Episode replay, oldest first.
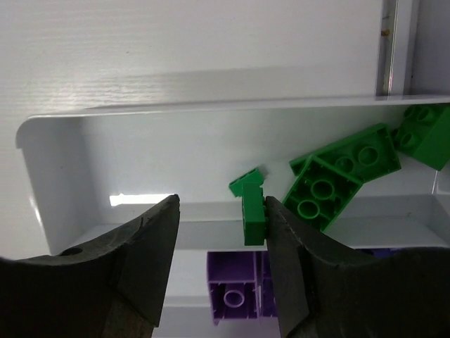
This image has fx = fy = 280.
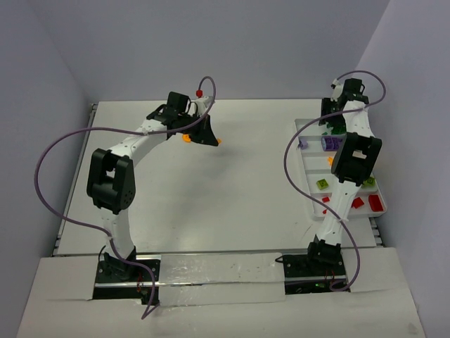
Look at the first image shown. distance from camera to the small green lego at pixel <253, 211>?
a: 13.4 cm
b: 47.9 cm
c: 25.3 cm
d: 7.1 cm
a
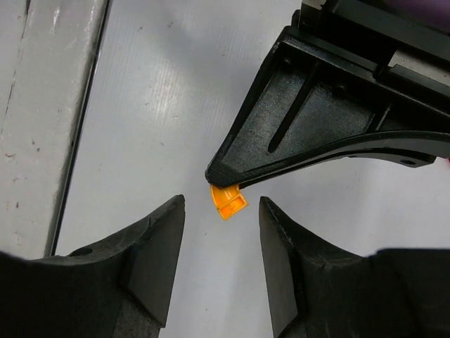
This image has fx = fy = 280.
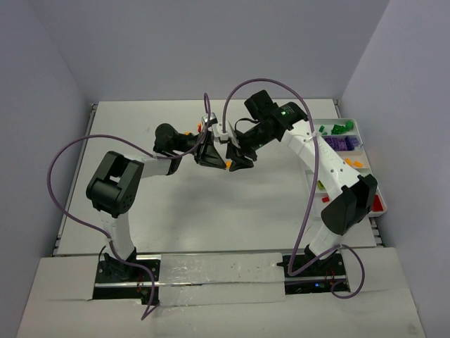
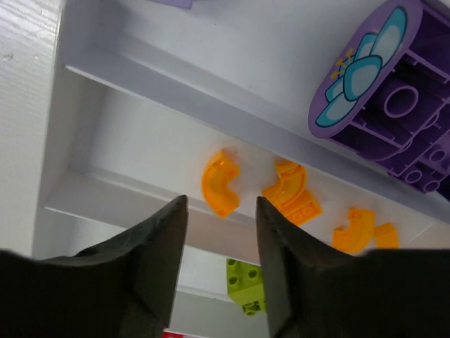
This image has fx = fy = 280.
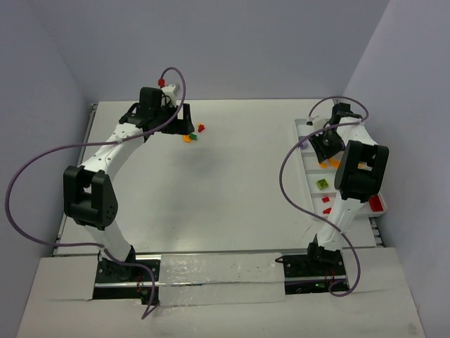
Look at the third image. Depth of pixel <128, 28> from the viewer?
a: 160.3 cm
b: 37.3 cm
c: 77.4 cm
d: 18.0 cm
b
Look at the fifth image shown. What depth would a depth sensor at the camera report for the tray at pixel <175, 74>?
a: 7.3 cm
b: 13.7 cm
b
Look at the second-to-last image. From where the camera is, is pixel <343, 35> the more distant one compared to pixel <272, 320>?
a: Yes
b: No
a
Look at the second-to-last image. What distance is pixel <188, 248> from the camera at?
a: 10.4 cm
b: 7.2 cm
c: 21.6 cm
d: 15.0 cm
c
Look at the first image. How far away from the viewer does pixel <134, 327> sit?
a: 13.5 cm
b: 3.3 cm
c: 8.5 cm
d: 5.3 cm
c
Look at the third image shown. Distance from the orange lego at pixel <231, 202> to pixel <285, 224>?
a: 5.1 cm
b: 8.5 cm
a
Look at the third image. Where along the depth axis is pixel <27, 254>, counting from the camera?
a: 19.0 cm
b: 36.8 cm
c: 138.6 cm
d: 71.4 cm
b
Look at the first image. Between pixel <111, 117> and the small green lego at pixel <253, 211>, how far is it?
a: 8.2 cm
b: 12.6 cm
b
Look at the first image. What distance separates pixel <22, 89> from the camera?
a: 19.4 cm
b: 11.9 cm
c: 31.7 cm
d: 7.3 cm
a
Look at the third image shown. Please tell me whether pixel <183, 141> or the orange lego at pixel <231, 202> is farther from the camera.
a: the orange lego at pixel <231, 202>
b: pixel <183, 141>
b
